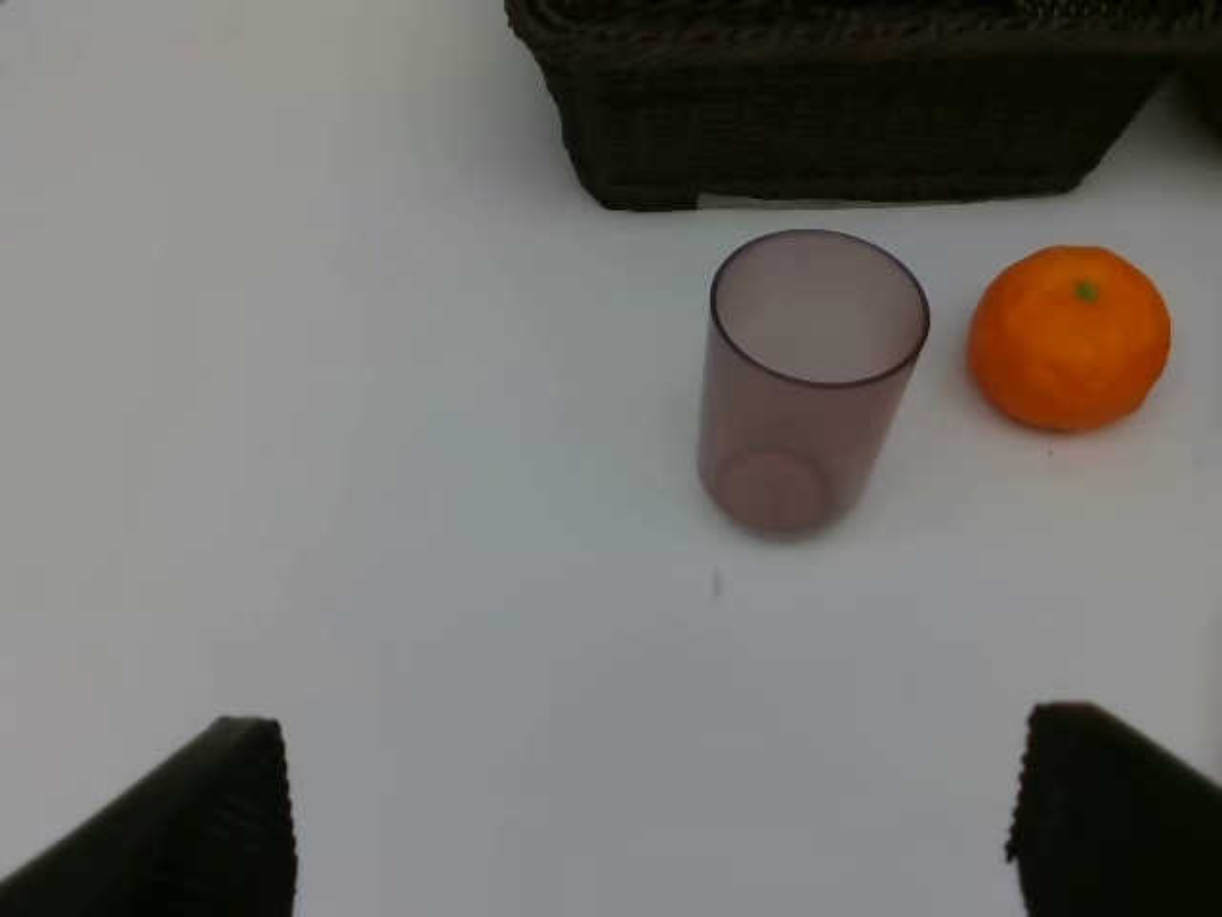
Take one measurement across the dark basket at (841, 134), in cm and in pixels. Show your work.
Actual size ≈ 24.0 cm
Edge pixels: (556, 106), (1142, 106)
Size in pixels = 1142 − 556 = 586 px
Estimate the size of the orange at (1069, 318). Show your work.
Actual size ≈ 7.4 cm
Edge pixels: (1069, 245), (1069, 432)
Size in pixels = 432 − 245 = 187 px
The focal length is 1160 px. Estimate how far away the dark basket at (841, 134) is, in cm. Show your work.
Depth = focal length × actual size ÷ size in pixels = 1160 × 24.0 ÷ 586 = 47.5 cm
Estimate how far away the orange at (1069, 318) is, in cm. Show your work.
Depth = focal length × actual size ÷ size in pixels = 1160 × 7.4 ÷ 187 = 45.9 cm
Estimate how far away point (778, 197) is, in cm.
52.1
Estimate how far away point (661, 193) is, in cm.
51.6
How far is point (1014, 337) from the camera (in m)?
0.440
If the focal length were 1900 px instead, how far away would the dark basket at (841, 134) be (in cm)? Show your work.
Depth = focal length × actual size ÷ size in pixels = 1900 × 24.0 ÷ 586 = 77.8 cm
